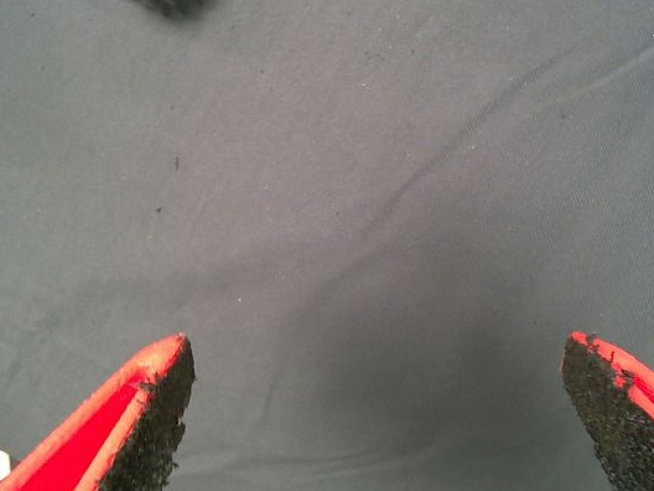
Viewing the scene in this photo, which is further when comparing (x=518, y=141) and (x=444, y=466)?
(x=444, y=466)

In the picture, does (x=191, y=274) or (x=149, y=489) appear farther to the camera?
(x=191, y=274)

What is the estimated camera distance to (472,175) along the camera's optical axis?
206mm

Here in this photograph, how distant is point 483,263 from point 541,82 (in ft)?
0.27

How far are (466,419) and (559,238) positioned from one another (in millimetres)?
93

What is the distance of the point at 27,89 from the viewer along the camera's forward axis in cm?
21.5

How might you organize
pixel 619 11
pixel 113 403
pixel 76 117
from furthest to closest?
1. pixel 76 117
2. pixel 619 11
3. pixel 113 403

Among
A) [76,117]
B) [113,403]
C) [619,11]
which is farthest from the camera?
[76,117]

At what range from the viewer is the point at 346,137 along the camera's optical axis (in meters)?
0.21

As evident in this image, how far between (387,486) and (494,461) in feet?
0.17

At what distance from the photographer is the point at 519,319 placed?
213 millimetres

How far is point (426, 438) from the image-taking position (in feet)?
0.73

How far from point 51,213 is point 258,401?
0.13 m

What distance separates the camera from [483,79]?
200 millimetres

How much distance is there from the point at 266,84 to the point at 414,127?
0.218 ft

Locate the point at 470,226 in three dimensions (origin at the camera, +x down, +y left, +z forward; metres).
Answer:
(-0.008, -0.063, 0.209)

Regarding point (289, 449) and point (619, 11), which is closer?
point (619, 11)

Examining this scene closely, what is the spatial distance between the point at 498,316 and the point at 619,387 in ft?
0.46

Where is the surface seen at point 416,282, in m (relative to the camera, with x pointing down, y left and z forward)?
(0.016, -0.040, 0.214)

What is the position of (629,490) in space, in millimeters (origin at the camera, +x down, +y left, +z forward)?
(40, -49, 76)

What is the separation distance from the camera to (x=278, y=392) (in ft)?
0.74

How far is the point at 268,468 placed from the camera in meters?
0.23

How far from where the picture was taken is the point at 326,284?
0.22m
